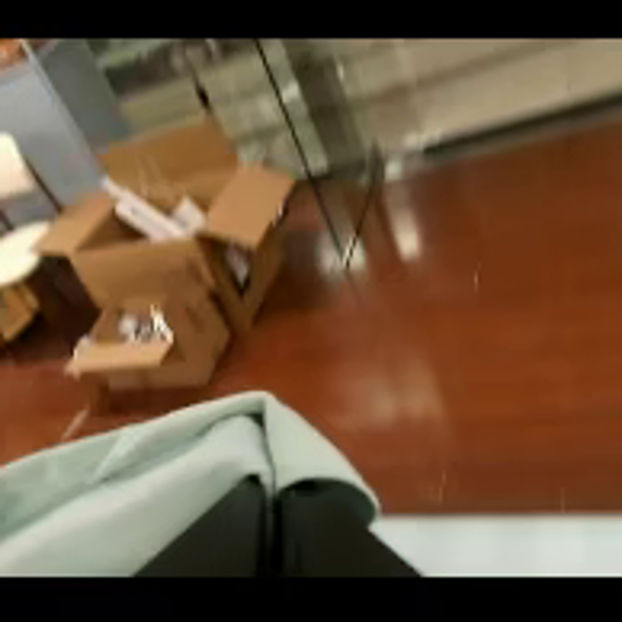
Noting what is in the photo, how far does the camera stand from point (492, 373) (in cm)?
195.1

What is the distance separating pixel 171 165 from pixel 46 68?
0.72m

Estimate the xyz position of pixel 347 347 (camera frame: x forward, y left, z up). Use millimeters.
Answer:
(2258, -112, -114)

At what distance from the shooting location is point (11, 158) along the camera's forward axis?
2656 mm

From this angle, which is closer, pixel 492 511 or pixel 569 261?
pixel 492 511

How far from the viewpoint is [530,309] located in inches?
82.37

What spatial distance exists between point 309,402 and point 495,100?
1.75 metres

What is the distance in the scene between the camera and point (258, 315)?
258.1cm

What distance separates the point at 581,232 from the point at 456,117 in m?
1.16

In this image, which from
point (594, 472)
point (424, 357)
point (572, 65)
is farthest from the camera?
point (572, 65)

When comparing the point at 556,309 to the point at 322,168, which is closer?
the point at 556,309

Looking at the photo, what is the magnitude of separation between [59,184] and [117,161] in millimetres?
609

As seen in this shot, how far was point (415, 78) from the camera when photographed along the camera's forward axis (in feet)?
10.53

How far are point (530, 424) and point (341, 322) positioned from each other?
77.9 centimetres

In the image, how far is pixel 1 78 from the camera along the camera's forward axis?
9.311ft

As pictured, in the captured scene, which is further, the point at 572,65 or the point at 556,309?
the point at 572,65

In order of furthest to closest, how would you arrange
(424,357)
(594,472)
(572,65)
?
(572,65)
(424,357)
(594,472)

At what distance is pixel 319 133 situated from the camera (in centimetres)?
331.9

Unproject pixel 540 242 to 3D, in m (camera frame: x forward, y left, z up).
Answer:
(2.323, -0.703, 0.210)

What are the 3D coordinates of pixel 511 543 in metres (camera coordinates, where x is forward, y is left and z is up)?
(0.640, -0.173, -0.202)

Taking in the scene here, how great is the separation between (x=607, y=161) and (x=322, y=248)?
3.281 ft

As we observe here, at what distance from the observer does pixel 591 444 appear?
165.2cm

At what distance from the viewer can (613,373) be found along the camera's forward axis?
179.8 centimetres
